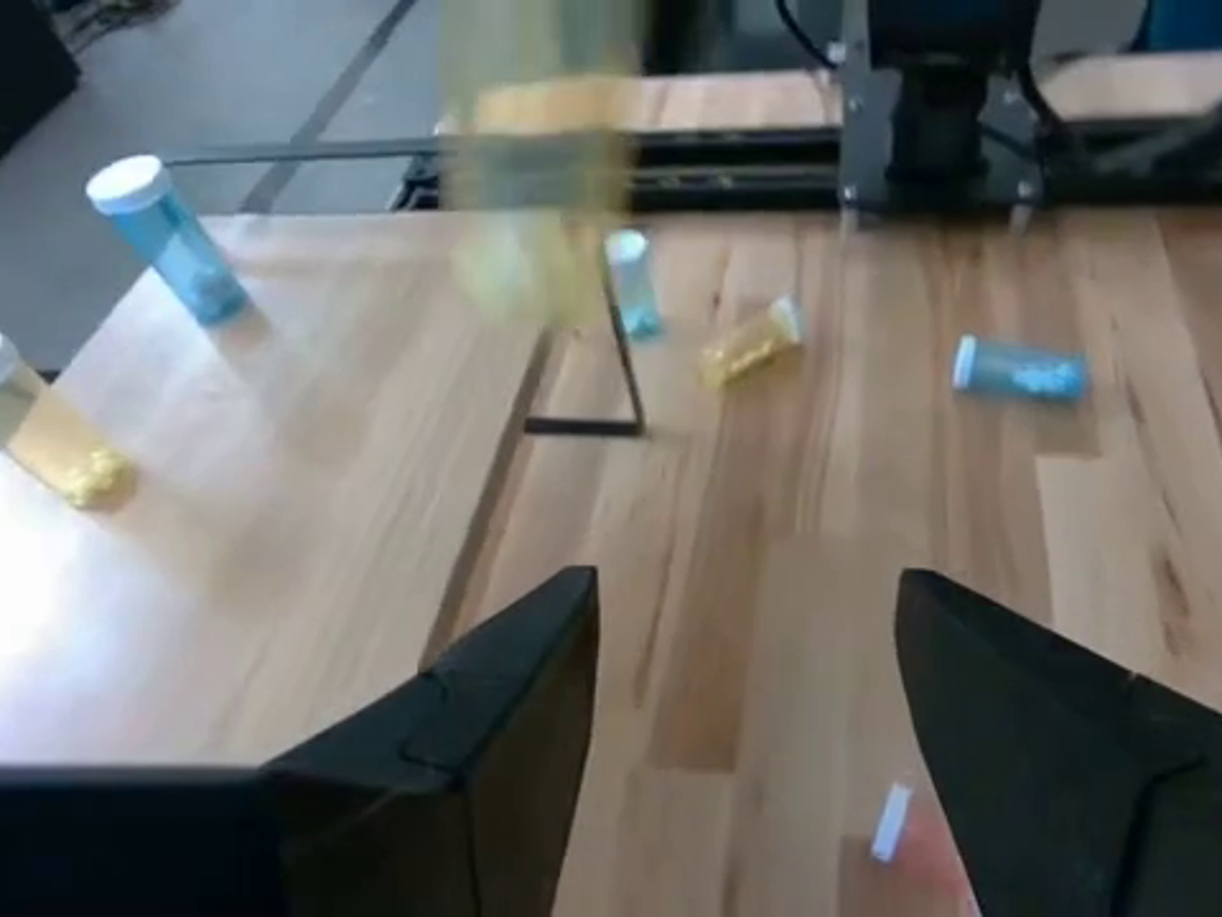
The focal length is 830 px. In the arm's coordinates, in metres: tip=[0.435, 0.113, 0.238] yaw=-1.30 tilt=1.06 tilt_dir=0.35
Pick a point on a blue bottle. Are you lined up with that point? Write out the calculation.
Blue bottle: at (161, 233)
Where the gripper would land if lowered vertically: below the image
Error right in the image ≈ -0.215 m
Error up in the image ≈ 0.205 m
Image right, in the arm's axes = (cos(yaw), sin(yaw)) = (cos(-1.30), sin(-1.30)) = (0.267, -0.964)
Image up, in the arm's axes = (-sin(yaw), cos(yaw)) = (0.964, 0.267)
Move = error right × image right + error up × image up = -0.215 × (0.267, -0.964) + 0.205 × (0.964, 0.267) = (0.140, 0.262) m
Target = tip + move = (0.435, 0.113) + (0.140, 0.262) = (0.575, 0.375) m
Distance to move = √(0.140² + 0.262²) = 0.297 m
Lined up (within 0.02 m)? 0.297 ≥ 0.02, so no
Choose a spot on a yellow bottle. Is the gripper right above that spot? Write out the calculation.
Yellow bottle: at (8, 411)
Where the gripper would land if lowered vertically: below the image
Error right in the image ≈ -0.224 m
Error up in the image ≈ 0.115 m
Image right, in the arm's axes = (cos(yaw), sin(yaw)) = (cos(-1.30), sin(-1.30)) = (0.267, -0.964)
Image up, in the arm's axes = (-sin(yaw), cos(yaw)) = (0.964, 0.267)
Move = error right × image right + error up × image up = -0.224 × (0.267, -0.964) + 0.115 × (0.964, 0.267) = (0.051, 0.247) m
Target = tip + move = (0.435, 0.113) + (0.051, 0.247) = (0.486, 0.360) m
Distance to move = √(0.051² + 0.247²) = 0.252 m
Lined up (within 0.02 m)? 0.252 ≥ 0.02, so no
